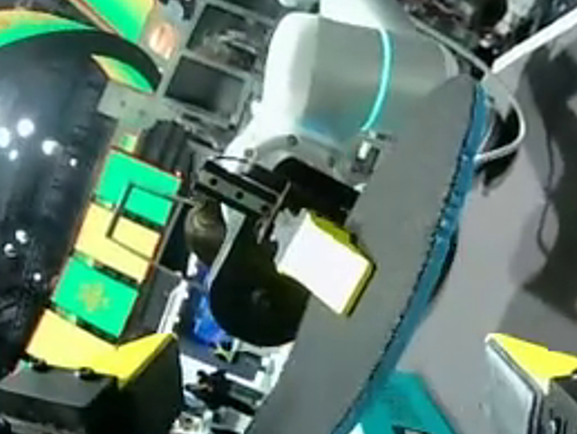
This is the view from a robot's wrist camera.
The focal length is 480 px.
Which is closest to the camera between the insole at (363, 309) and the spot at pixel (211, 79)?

insole at (363, 309)

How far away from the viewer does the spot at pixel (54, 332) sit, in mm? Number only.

6745

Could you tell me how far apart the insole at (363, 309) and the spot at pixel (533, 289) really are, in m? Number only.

0.434

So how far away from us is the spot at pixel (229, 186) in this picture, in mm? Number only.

243

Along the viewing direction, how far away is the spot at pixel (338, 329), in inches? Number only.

6.5

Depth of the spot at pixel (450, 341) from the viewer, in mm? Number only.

669

